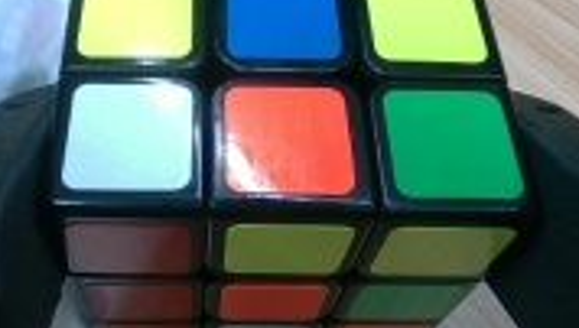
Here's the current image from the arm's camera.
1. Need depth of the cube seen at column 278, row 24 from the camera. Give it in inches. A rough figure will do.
From the lens, the cube seen at column 278, row 24 is about 3 inches away.
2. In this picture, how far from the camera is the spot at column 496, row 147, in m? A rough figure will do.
Seen from the camera, the spot at column 496, row 147 lies at a depth of 0.08 meters.
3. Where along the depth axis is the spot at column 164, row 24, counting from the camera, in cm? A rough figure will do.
The spot at column 164, row 24 has a depth from the camera of 8 centimeters.
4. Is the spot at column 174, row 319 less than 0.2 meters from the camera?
Yep.
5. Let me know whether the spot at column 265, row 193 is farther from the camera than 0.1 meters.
Nope.
